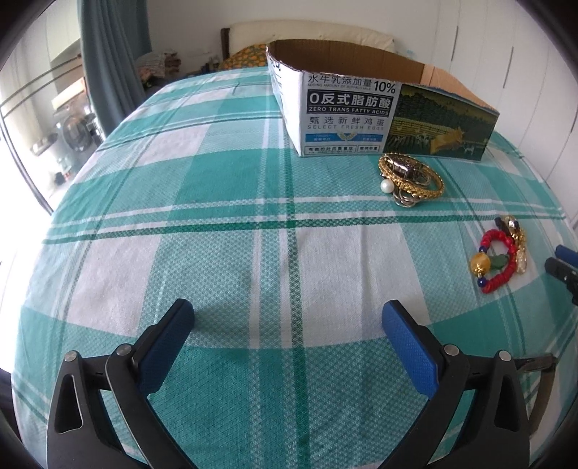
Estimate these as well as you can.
1. Work out how far the spot at pixel <450, 89> is from the camera's viewpoint. Use a full sentence.
The camera sees the spot at pixel <450, 89> at a depth of 23.0 cm.
2. What's the range from the camera to the spot at pixel <359, 300>? Use a full sentence.
Seen from the camera, the spot at pixel <359, 300> lies at a depth of 11.4 cm.
3. depth from camera for the spot at pixel <261, 159>
Use a full sentence.
From where the picture was taken, the spot at pixel <261, 159> is about 19.0 cm away.
4. How much farther off is the spot at pixel <208, 115> than the spot at pixel <137, 182>? Use a full sentence.
The distance from the camera to the spot at pixel <208, 115> minus the distance to the spot at pixel <137, 182> comes out to 8.3 cm.
